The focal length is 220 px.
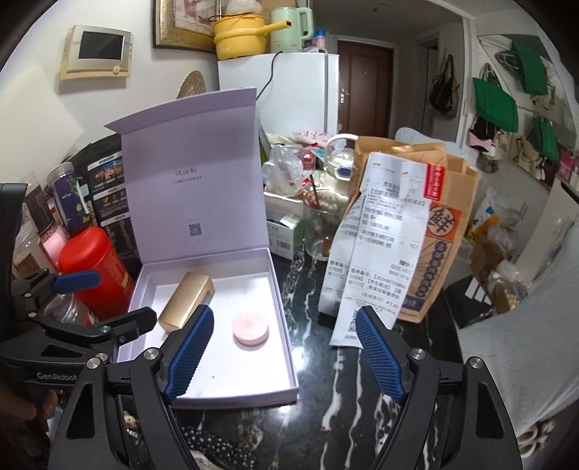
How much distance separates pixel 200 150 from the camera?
0.285 m

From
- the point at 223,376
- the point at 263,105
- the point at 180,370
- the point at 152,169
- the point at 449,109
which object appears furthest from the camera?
the point at 449,109

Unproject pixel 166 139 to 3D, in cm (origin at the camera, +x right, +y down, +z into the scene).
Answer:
(-17.6, -16.1, 26.9)

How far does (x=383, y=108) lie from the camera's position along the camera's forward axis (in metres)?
2.832

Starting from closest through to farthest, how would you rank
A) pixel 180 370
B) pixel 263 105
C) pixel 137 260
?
pixel 180 370, pixel 137 260, pixel 263 105

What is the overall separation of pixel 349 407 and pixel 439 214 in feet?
0.802

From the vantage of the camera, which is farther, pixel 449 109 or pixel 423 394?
pixel 449 109

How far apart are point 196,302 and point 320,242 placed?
0.235 meters

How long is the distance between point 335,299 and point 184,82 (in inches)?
23.06

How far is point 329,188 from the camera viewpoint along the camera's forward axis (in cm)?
40.9

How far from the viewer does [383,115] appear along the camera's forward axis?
2.907 m

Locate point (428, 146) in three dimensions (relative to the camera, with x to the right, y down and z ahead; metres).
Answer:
(0.154, -0.108, 0.186)

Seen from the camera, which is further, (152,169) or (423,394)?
(152,169)

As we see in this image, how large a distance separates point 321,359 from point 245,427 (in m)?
0.133

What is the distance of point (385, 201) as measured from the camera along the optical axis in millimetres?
227

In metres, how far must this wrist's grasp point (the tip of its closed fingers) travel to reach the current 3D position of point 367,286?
0.158

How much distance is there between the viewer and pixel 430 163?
0.573 ft

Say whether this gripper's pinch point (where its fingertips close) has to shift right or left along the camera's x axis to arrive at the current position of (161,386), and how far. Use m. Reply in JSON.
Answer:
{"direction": "left", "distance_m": 0.046}

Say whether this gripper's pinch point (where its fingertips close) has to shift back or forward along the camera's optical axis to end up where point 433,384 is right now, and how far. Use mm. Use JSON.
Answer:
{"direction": "back", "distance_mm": 75}

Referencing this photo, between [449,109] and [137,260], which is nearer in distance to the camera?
[137,260]

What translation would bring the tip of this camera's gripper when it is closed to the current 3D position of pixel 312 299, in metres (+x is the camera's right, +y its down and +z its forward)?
(0.041, 0.046, 0.210)

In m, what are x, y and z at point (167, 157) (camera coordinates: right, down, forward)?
(-0.175, -0.134, 0.278)

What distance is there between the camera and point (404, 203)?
21.4 centimetres

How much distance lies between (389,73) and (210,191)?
380.8cm

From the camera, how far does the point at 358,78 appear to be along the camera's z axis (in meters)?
2.612

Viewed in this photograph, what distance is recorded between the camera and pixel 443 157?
0.565ft

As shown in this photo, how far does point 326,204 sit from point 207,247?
226 millimetres
